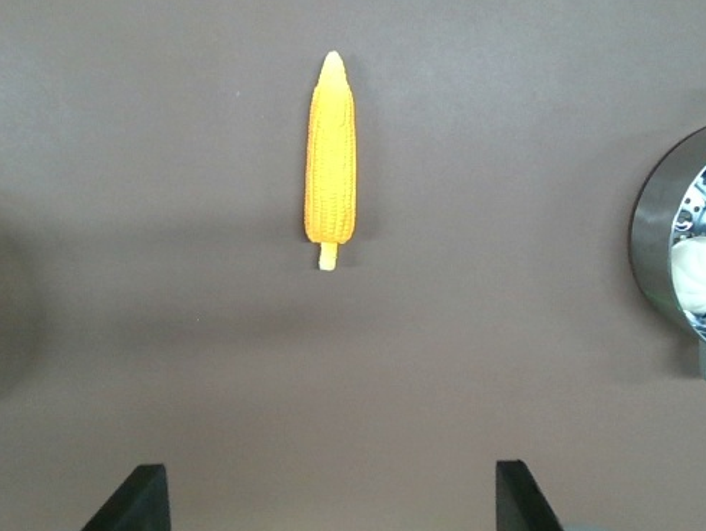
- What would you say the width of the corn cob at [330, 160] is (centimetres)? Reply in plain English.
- The corn cob at [330, 160] measures 4.8 cm across.
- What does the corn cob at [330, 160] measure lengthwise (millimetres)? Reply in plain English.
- The longest side of the corn cob at [330, 160] is approximately 208 mm.
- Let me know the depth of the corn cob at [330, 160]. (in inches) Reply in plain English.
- The z-distance from the camera to the corn cob at [330, 160] is 20.5 in.
